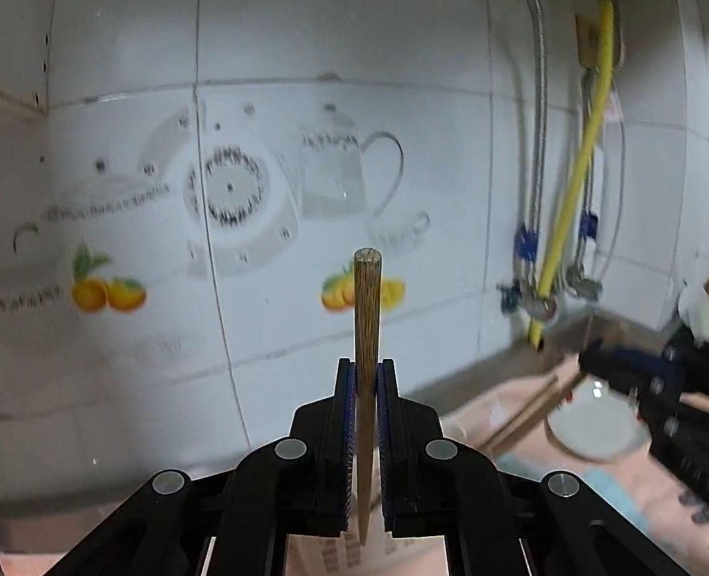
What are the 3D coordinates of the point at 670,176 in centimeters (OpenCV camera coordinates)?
(51.6, -17.7, 47.4)

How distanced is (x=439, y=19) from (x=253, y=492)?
44.1cm

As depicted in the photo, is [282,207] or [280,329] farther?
[280,329]

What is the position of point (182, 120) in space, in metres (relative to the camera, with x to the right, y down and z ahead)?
(-0.135, -0.128, 0.267)

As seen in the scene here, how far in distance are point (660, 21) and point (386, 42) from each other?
0.51m

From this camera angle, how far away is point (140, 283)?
0.29 m

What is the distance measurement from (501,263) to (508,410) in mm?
235

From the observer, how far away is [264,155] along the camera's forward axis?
31.1 cm

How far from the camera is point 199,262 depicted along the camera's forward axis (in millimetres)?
312

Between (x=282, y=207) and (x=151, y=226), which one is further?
(x=282, y=207)

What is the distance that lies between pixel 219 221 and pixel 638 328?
2.293 ft

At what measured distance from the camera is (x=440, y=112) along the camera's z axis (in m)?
0.38

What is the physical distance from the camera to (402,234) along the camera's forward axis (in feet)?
1.33

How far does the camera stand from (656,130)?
470 mm

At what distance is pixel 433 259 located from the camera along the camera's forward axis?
44.0 cm

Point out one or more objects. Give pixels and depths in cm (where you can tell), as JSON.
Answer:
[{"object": "round white plate", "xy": [595, 425], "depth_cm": 51.6}, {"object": "slim brown wooden chopstick", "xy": [367, 306]}]

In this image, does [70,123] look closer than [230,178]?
Yes

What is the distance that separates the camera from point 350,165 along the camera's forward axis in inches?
13.90
